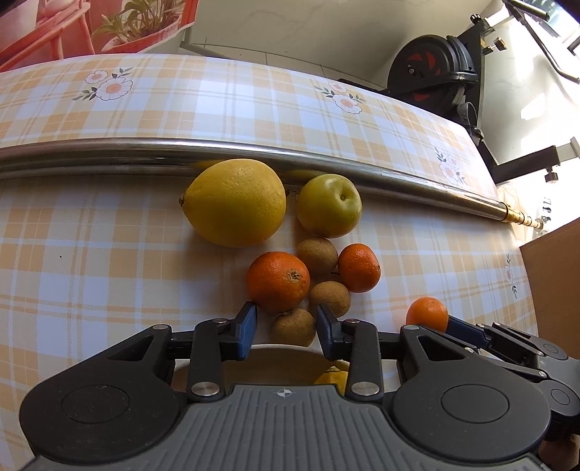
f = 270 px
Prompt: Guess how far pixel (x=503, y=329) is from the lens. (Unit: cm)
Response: It's 17.0 centimetres away.

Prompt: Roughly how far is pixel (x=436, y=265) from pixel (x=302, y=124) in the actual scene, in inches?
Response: It's about 7.8 inches.

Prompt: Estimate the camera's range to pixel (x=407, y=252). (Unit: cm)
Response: Maybe 23.8 centimetres.

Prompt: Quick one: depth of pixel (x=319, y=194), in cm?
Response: Close to 17.7 centimetres.

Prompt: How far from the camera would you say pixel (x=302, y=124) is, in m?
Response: That's 0.255 metres.

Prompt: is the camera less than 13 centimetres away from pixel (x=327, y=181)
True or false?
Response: False

